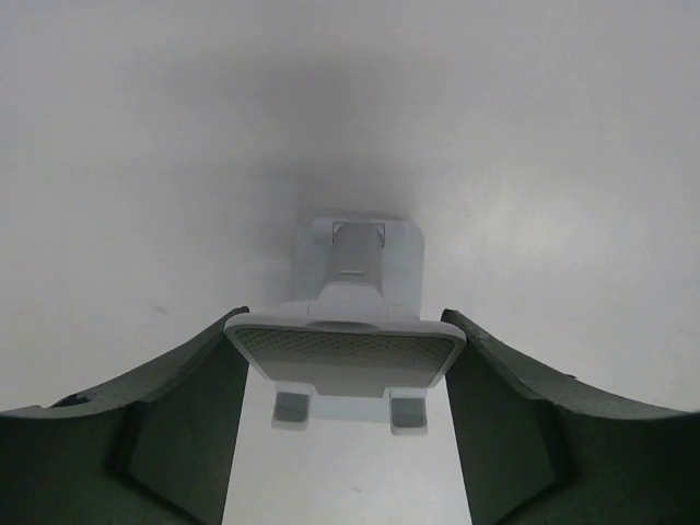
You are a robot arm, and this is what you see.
Seen from the camera, which is farther off, point (16, 353) or point (263, 334)? Reply in plain English. Between point (16, 353) and point (263, 334), the more distant from the lens is point (16, 353).
Camera-to-point (237, 347) range? Reply in plain English. Along the camera's viewing axis, point (237, 347) is 12.1 centimeters out.
If I drew a straight line from point (263, 334) to point (16, 353), how long would it be? Reply in plain English. Straight-line distance, point (263, 334) to point (16, 353): 23.9 centimeters.
Point (308, 24) vs point (510, 359): how much deeper into the scene is the first? Reply in plain English. The extra depth of point (308, 24) over point (510, 359) is 11.7 centimeters.
Is point (172, 275) less than 50 centimeters away from where the picture was taken? yes
